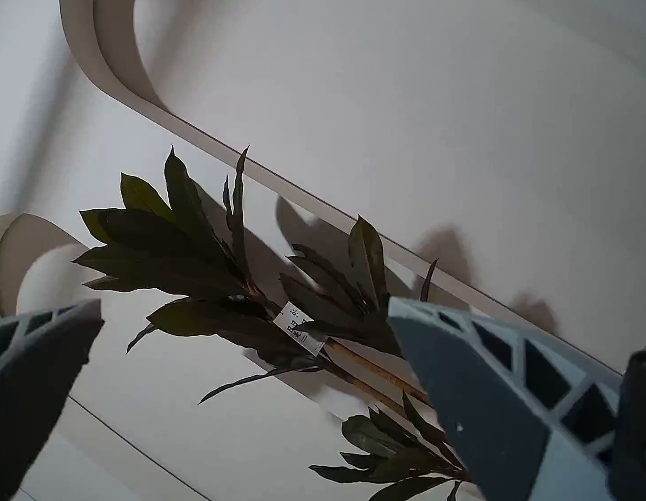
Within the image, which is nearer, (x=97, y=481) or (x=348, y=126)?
(x=348, y=126)

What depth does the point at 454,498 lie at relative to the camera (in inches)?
36.74

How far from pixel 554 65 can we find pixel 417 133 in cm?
42.1

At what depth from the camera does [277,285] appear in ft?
4.100

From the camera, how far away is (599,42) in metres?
1.114

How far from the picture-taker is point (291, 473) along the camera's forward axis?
1.630m

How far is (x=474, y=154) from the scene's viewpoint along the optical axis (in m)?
1.271

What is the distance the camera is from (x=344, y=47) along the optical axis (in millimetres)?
1237

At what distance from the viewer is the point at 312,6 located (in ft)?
3.986

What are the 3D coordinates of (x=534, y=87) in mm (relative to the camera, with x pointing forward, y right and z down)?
(1196, 603, -442)

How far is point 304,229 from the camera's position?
1.198 metres

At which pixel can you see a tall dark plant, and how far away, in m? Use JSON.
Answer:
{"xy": [217, 269], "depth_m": 1.012}

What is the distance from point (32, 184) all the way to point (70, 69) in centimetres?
41.8

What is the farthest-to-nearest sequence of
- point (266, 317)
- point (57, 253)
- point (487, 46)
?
1. point (57, 253)
2. point (487, 46)
3. point (266, 317)

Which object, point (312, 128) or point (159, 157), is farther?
point (312, 128)

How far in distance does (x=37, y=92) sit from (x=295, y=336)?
1134 millimetres

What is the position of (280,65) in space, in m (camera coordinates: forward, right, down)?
(1.277, -0.120, -0.568)

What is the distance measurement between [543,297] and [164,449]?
1.483m
